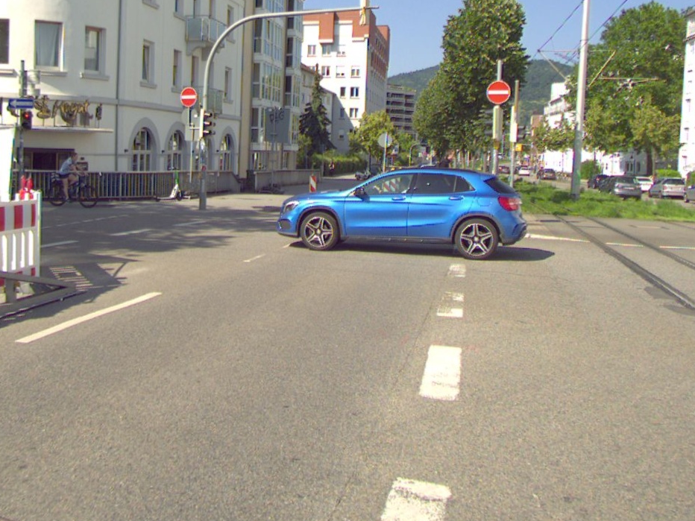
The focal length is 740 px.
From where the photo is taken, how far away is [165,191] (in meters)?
26.1

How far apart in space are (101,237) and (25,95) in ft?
29.4

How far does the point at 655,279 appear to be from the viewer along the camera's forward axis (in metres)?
11.5

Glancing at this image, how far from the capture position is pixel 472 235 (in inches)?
526

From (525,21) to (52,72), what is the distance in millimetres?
21136

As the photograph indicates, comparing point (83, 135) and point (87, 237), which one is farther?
point (83, 135)

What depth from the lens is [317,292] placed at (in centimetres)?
883

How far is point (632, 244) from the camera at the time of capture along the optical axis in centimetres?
1649

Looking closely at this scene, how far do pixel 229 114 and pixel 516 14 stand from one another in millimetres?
16603

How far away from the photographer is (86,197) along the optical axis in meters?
23.6

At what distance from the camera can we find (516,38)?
33.8m

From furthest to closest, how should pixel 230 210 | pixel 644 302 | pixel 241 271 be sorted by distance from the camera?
pixel 230 210 > pixel 241 271 > pixel 644 302

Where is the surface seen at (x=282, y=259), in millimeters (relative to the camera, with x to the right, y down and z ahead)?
(-1029, -9, 11693)

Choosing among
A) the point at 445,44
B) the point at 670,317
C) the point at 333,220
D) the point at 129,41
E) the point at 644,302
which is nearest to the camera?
the point at 670,317

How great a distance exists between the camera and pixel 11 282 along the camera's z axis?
272 inches

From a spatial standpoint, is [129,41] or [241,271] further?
[129,41]

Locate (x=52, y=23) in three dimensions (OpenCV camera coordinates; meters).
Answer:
(-11.04, -8.59, 25.91)

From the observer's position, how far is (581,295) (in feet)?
31.5

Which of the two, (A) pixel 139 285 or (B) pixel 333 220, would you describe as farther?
(B) pixel 333 220

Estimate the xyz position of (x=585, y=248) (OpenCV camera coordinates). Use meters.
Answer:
(4.34, -0.27, 15.13)

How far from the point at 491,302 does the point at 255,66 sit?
42.1 metres

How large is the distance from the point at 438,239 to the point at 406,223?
59 cm

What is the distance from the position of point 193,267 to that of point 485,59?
84.2 feet
